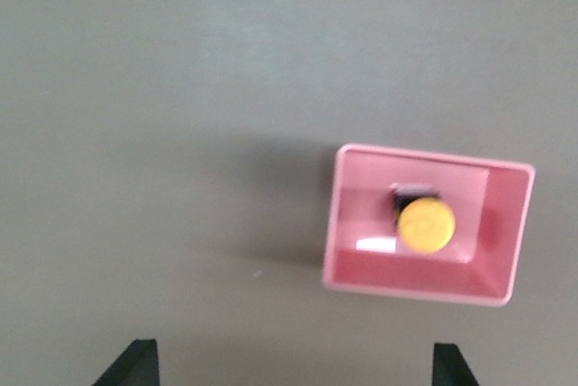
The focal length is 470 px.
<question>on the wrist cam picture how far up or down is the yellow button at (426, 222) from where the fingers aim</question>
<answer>Up by 0.5 in.</answer>
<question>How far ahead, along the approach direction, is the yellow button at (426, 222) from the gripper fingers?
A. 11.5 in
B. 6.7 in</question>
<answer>B</answer>
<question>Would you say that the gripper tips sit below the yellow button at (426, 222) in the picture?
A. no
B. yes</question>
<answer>B</answer>
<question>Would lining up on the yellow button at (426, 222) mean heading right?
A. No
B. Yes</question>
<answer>B</answer>
